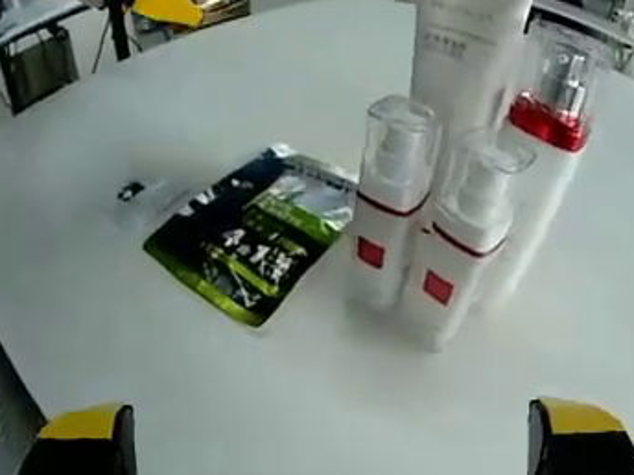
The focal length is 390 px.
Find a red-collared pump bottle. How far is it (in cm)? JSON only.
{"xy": [399, 161], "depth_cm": 15.5}
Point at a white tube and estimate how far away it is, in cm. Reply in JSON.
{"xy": [472, 0], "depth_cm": 14.5}
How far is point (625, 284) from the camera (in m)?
0.244
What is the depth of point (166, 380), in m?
0.189
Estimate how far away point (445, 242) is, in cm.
15.8
